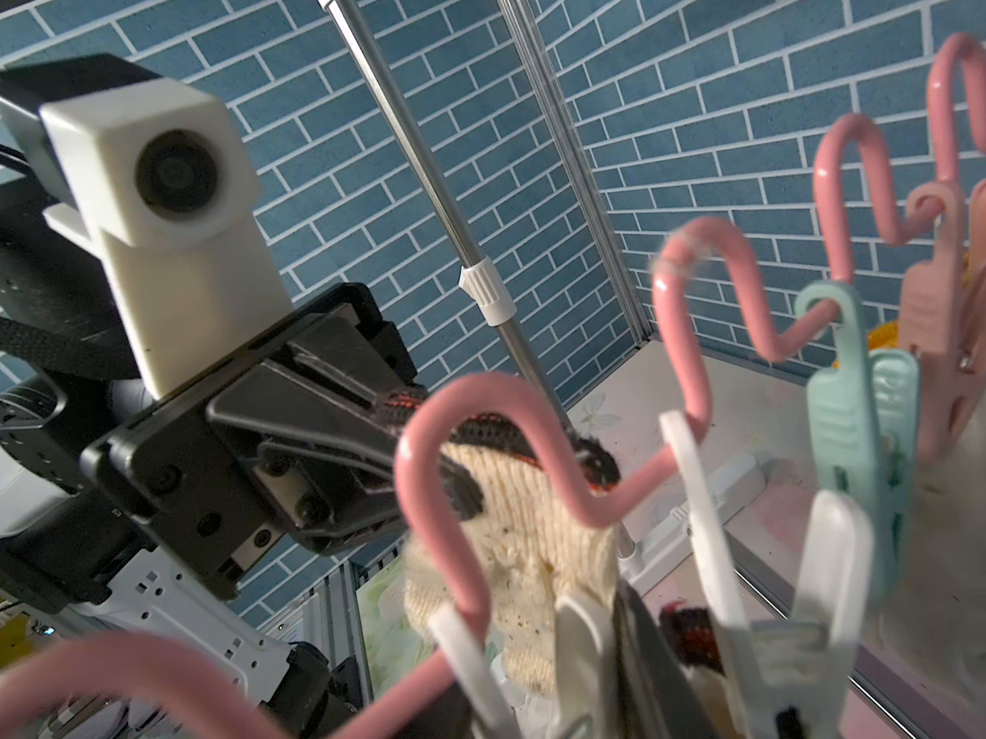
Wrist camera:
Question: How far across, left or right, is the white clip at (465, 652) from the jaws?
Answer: left: 1.2cm

